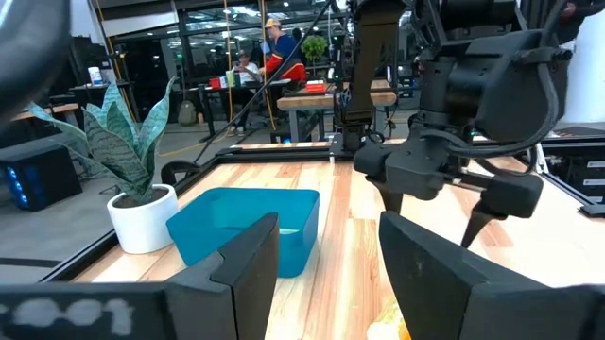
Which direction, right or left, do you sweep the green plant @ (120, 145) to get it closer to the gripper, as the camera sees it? Right.
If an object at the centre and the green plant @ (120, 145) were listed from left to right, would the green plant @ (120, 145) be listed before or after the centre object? Before.
